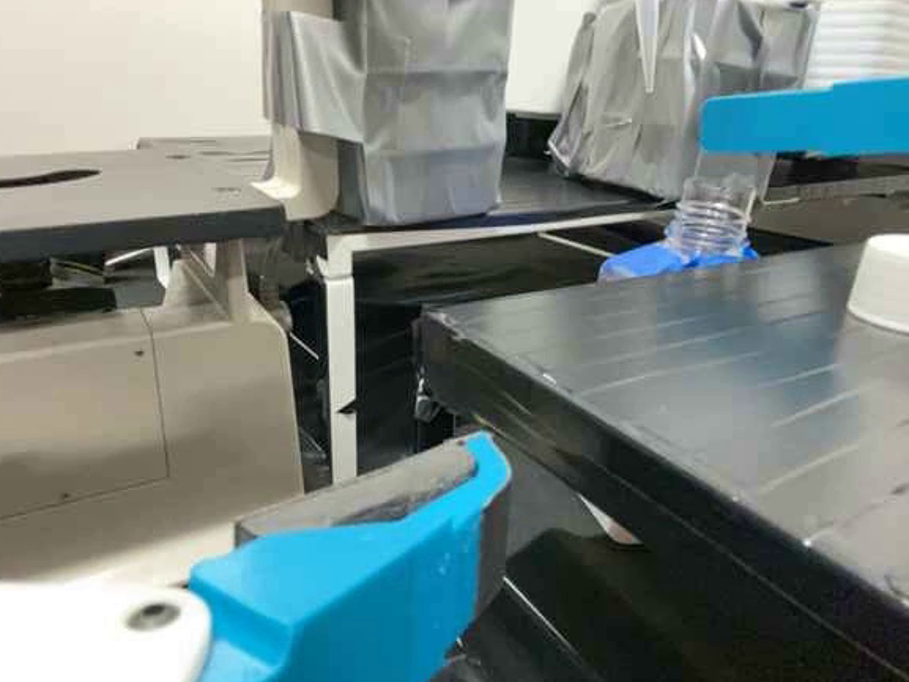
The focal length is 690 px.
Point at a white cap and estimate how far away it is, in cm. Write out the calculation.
Pixel: (879, 300)
Edges: (878, 237), (878, 325)
Span in pixels = 325 - 237 = 88 px
Real span ≈ 3.1 cm
Distance from the camera = focal length · real span / span in pixels = 690 · 3.1 / 88 = 24.3 cm
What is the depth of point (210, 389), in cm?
32.0
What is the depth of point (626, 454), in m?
0.161
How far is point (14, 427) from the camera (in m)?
0.288
